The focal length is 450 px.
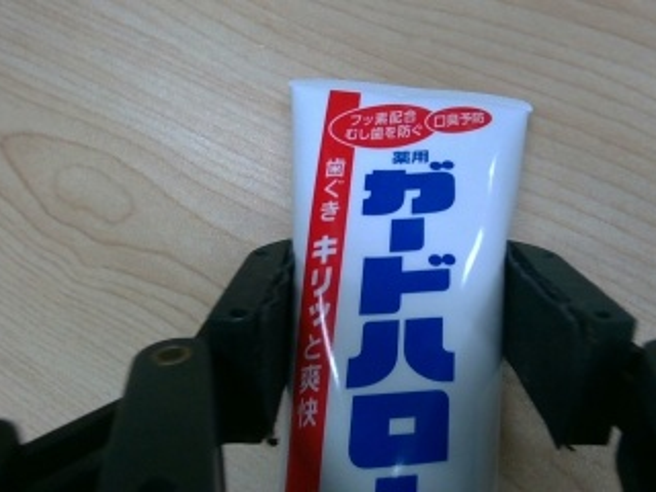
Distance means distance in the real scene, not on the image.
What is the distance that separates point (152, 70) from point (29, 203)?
50 mm

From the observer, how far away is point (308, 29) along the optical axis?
0.127m

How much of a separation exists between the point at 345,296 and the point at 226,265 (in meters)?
0.046

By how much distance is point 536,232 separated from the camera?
0.359 feet

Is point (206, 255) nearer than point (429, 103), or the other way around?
point (429, 103)

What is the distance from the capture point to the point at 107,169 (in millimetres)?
127

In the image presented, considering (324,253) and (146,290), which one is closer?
(324,253)

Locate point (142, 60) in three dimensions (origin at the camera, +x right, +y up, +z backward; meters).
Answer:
(-0.053, 0.053, -0.132)

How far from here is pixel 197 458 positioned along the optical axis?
49 millimetres

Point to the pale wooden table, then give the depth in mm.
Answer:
(83,124), 130 mm

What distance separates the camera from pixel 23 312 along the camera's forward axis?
12.2 centimetres

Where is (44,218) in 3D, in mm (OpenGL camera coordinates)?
(-77, 8, -126)

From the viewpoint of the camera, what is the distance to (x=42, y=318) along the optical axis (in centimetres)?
12.1

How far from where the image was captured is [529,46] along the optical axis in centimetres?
11.8

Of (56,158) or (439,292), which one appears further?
(56,158)

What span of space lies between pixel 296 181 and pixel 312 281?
2.3 cm

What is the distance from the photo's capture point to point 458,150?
0.087 meters

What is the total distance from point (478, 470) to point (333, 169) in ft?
0.202
